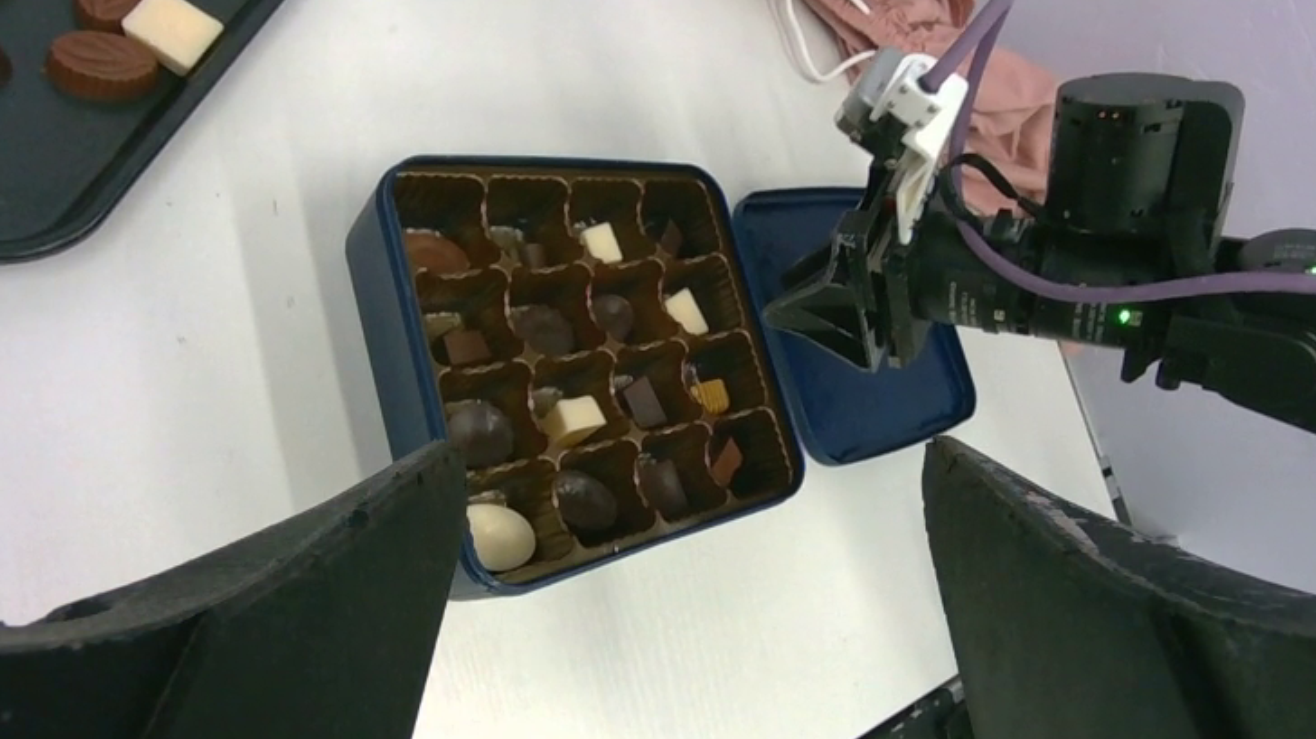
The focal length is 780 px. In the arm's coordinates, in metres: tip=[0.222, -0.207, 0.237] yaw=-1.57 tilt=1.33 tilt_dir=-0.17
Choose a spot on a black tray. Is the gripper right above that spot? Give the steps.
Black tray: at (38, 156)
Spot straight below the gripper: (376, 579)
Gap right in the image ≈ -0.147 m
Gap up in the image ≈ 0.144 m
Image right, in the arm's axes = (cos(yaw), sin(yaw)) = (cos(-1.57), sin(-1.57)) = (0.001, -1.000)
Image up, in the arm's axes = (-sin(yaw), cos(yaw)) = (1.000, 0.001)
Move = gap right · image right + gap up · image up = -0.147 · (0.001, -1.000) + 0.144 · (1.000, 0.001) = (0.144, 0.147) m
Goal = tip + move = (0.222, -0.207) + (0.144, 0.147) = (0.366, -0.060) m
Distance to move = √(0.144² + 0.147²) = 0.206 m
Lined up (within 0.02 m)? 0.206 ≥ 0.02, so no
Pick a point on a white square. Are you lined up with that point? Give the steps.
White square: at (165, 22)
Spot straight below the gripper: (376, 579)
Gap right in the image ≈ -0.123 m
Gap up in the image ≈ 0.210 m
Image right, in the arm's axes = (cos(yaw), sin(yaw)) = (cos(-1.57), sin(-1.57)) = (0.001, -1.000)
Image up, in the arm's axes = (-sin(yaw), cos(yaw)) = (1.000, 0.001)
Move = gap right · image right + gap up · image up = -0.123 · (0.001, -1.000) + 0.210 · (1.000, 0.001) = (0.210, 0.123) m
Goal = tip + move = (0.222, -0.207) + (0.210, 0.123) = (0.432, -0.084) m
Distance to move = √(0.210² + 0.123²) = 0.243 m
Lined up (within 0.02 m)? 0.243 ≥ 0.02, so no
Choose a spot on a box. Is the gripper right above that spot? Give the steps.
Box: at (523, 201)
Spot straight below the gripper: (376, 579)
Gap right in the image ≈ 0.031 m
Gap up in the image ≈ 0.175 m
Image right, in the arm's axes = (cos(yaw), sin(yaw)) = (cos(-1.57), sin(-1.57)) = (0.001, -1.000)
Image up, in the arm's axes = (-sin(yaw), cos(yaw)) = (1.000, 0.001)
Move = gap right · image right + gap up · image up = 0.031 · (0.001, -1.000) + 0.175 · (1.000, 0.001) = (0.175, -0.031) m
Goal = tip + move = (0.222, -0.207) + (0.175, -0.031) = (0.397, -0.238) m
Distance to move = √(0.175² + (-0.031)²) = 0.178 m
Lined up (within 0.02 m)? 0.178 ≥ 0.02, so no
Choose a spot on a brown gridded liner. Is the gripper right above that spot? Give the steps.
Brown gridded liner: at (452, 201)
Spot straight below the gripper: (376, 579)
Gap right in the image ≈ -0.002 m
Gap up in the image ≈ 0.161 m
Image right, in the arm's axes = (cos(yaw), sin(yaw)) = (cos(-1.57), sin(-1.57)) = (0.001, -1.000)
Image up, in the arm's axes = (-sin(yaw), cos(yaw)) = (1.000, 0.001)
Move = gap right · image right + gap up · image up = -0.002 · (0.001, -1.000) + 0.161 · (1.000, 0.001) = (0.161, 0.002) m
Goal = tip + move = (0.222, -0.207) + (0.161, 0.002) = (0.383, -0.205) m
Distance to move = √(0.161² + 0.002²) = 0.161 m
Lined up (within 0.02 m)? 0.161 ≥ 0.02, so no
